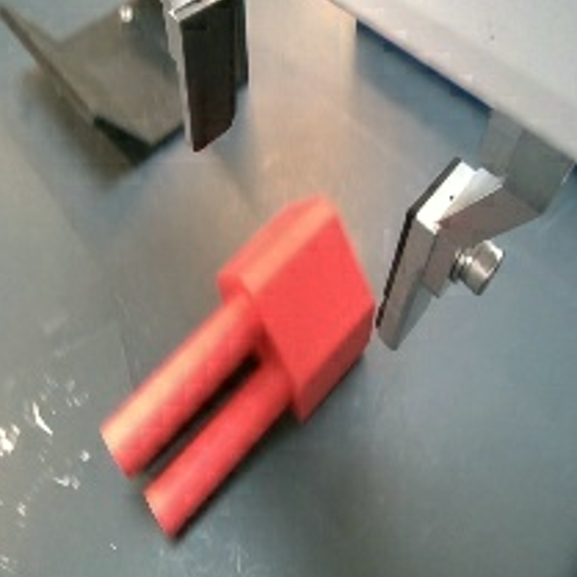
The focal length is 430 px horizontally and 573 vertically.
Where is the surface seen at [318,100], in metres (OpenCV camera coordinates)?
(0.019, -0.090, 0.279)

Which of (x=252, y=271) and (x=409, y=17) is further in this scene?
(x=252, y=271)

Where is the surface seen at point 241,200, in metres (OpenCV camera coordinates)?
(-0.026, -0.036, 0.238)

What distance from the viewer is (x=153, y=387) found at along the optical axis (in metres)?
0.143

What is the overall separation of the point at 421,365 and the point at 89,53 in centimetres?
26.4

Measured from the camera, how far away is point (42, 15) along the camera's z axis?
0.330m

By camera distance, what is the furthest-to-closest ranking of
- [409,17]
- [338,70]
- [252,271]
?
1. [338,70]
2. [252,271]
3. [409,17]

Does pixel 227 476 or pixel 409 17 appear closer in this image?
pixel 409 17

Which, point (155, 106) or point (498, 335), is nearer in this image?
point (498, 335)

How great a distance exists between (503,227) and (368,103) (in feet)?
0.636

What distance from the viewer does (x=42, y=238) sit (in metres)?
0.225

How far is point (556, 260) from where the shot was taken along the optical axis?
0.220 metres

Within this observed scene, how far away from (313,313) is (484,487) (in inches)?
3.32

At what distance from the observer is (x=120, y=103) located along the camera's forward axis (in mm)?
265

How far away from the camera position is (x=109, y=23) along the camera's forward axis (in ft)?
1.011

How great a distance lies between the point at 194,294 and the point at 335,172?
0.318 ft

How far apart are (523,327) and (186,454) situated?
0.156 meters

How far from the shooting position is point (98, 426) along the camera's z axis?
178mm

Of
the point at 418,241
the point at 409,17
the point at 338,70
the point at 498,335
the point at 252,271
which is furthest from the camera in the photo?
the point at 338,70

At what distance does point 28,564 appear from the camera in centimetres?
15.3

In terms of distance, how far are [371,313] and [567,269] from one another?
0.115 metres

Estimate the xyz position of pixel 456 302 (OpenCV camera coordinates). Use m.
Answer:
(0.079, 0.005, 0.208)

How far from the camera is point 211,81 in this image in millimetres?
153
